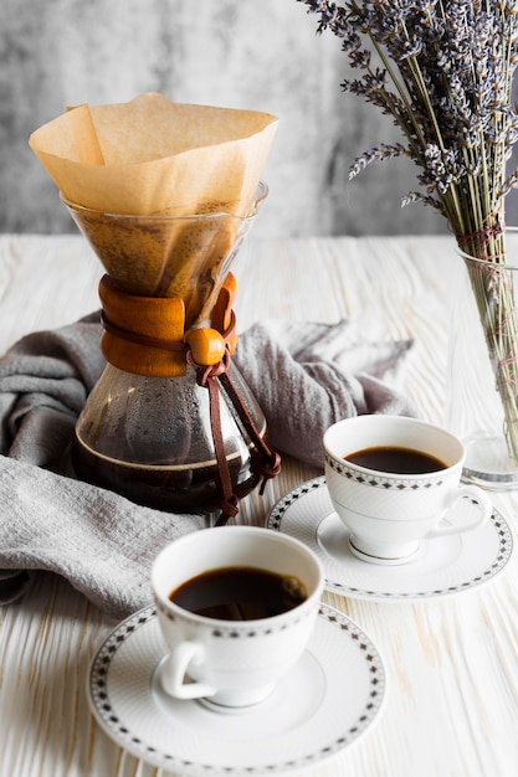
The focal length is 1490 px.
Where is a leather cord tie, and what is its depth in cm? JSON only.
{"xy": [218, 437], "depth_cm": 90.6}
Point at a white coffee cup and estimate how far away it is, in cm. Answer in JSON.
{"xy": [232, 642], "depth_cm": 73.5}
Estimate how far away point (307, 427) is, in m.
1.025
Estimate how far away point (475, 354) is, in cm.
101.9
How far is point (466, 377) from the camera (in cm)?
103.3
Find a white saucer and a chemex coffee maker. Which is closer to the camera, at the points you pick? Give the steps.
White saucer: pixel (252, 731), depth ≈ 75.2 cm
Chemex coffee maker: pixel (169, 360), depth ≈ 90.9 cm
Comparison: 75.2 < 90.9
Closer: white saucer
